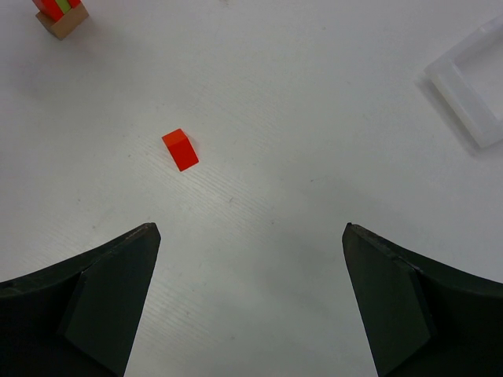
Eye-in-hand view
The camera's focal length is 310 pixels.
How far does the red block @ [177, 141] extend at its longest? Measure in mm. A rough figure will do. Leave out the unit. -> 47
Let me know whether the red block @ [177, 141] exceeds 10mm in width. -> yes
